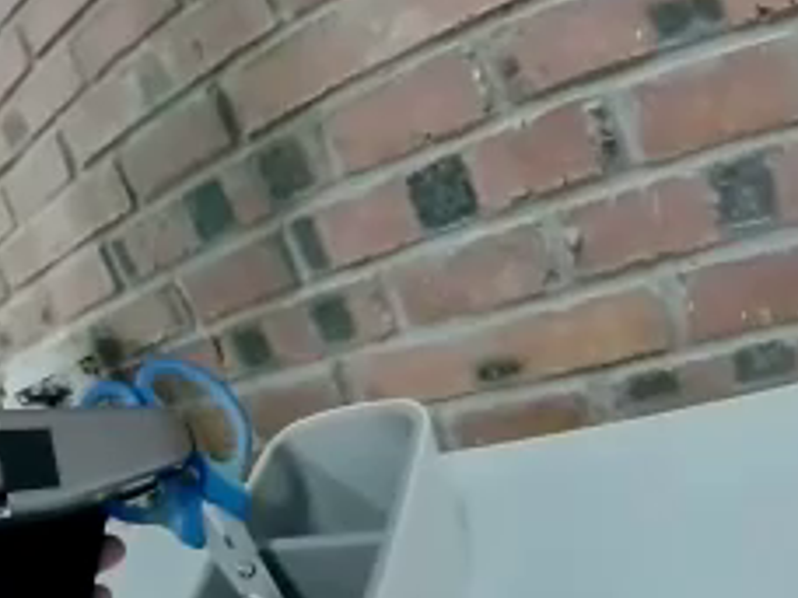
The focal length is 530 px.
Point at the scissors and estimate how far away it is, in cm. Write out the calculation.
Pixel: (197, 498)
Endpoints: (118, 516), (243, 483)
Size in pixels = sqrt((243 - 118)^2 + (516 - 483)^2) = 129 px
Physical size: about 4.9 cm
Depth = focal length * physical size / size in pixels = 530 * 4.9 / 129 = 20.1 cm
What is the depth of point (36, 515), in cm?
13.9
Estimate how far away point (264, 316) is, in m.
0.420
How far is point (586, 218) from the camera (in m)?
0.301
